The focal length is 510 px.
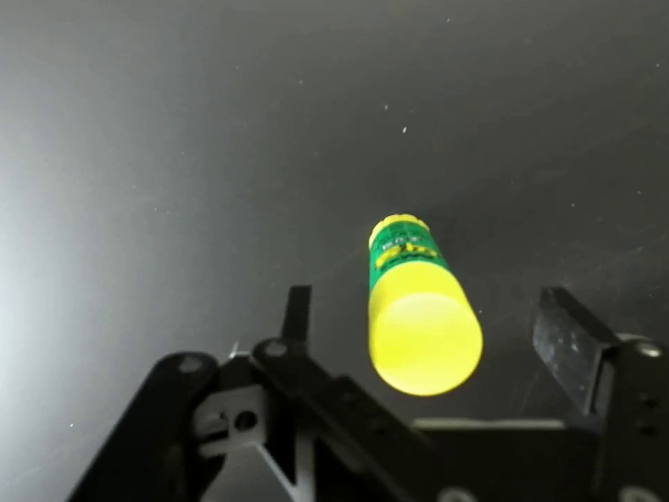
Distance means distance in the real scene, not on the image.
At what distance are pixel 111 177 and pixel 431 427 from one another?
202 mm

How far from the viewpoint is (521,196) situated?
236mm

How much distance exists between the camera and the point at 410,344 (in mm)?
144

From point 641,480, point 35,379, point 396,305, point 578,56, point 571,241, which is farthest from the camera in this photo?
point 35,379

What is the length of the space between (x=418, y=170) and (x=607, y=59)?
9.1 cm

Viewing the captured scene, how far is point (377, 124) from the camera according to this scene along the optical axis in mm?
231

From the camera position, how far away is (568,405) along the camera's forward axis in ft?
0.859

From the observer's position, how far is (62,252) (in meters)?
0.254

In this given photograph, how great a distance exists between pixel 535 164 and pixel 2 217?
0.838 ft

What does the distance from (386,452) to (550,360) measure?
97 millimetres

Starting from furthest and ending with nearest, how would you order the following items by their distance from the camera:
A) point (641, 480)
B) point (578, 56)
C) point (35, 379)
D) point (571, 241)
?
1. point (35, 379)
2. point (571, 241)
3. point (578, 56)
4. point (641, 480)

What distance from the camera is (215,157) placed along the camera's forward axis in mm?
238

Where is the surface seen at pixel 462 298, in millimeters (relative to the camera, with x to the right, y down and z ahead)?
(37, 14, 150)

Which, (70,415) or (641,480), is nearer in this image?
(641,480)

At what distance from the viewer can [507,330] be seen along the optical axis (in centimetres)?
25.3

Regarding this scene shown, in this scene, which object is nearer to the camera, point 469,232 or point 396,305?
point 396,305

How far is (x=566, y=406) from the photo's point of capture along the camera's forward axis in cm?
26.2

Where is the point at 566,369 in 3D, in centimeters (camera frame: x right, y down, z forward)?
(6.7, 3.4, 14.7)

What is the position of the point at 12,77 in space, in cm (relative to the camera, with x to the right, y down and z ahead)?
(-14.7, -7.9, 23.4)

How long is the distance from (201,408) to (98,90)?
0.607 feet

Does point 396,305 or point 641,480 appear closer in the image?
point 641,480

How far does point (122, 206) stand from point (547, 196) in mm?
200

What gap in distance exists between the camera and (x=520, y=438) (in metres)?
0.093
